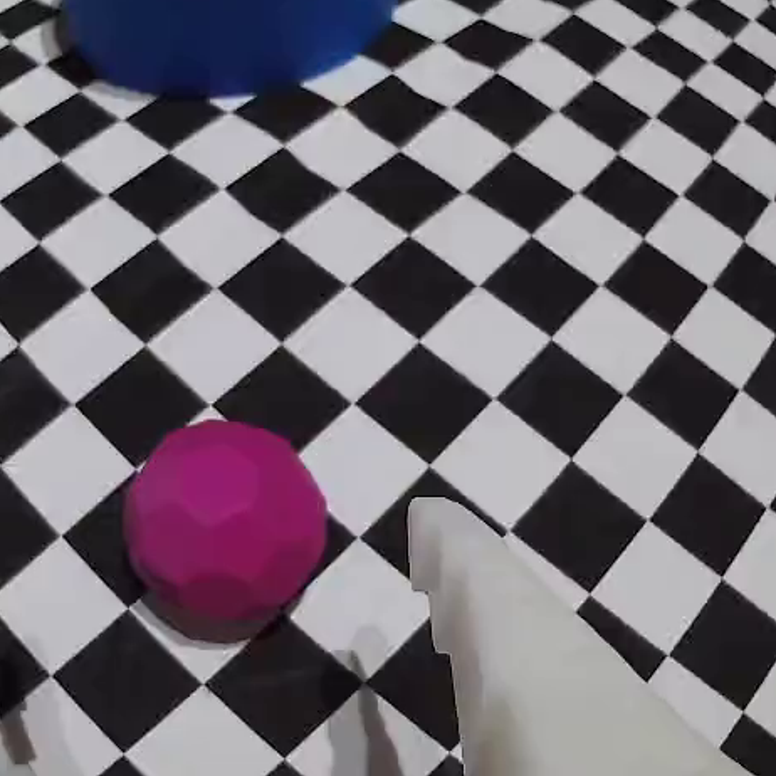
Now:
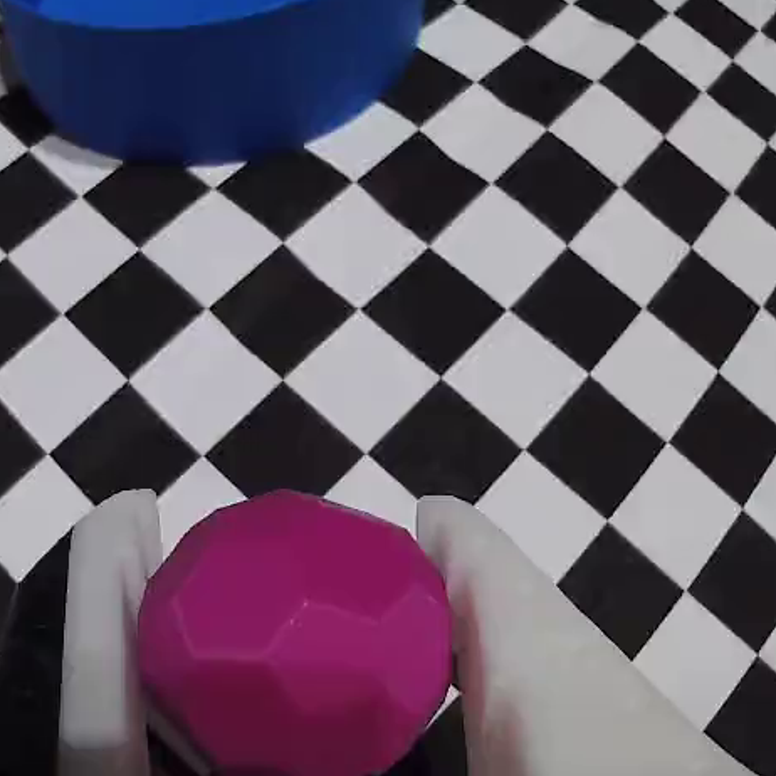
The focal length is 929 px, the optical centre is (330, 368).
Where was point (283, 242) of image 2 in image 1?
[285, 146]
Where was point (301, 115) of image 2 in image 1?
[296, 59]
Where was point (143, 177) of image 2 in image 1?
[172, 106]
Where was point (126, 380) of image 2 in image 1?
[155, 239]
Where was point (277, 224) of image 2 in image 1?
[279, 135]
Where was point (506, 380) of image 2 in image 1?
[462, 237]
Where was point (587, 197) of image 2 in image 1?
[528, 117]
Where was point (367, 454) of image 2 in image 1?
[348, 286]
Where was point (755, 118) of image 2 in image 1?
[674, 66]
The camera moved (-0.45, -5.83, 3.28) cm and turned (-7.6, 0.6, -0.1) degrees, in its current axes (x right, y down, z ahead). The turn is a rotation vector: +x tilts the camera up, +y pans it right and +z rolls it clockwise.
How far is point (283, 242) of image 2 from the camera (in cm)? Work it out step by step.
Same point in image 1: (285, 146)
Lens distortion: small
With the camera's turn undone = (285, 146) rotated by (7.6, -0.6, 0.1) degrees = (274, 10)
Disparity in y = 10 − 242 = -232 px
Pixels from centre = 10 − 368 = -358 px
Depth = (focal length × move down − pixels from centre × move ahead) / disparity = (929 × (-5.83) − (-358) × 3.28) / (-232) = (-5416.07 − (-1174.24)) / (-232) = -4241.83 / (-232) = 18.3 cm
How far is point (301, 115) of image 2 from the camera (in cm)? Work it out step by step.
Same point in image 1: (296, 59)
Lens distortion: too large to triangulate
Depth ≈ 17.9 cm
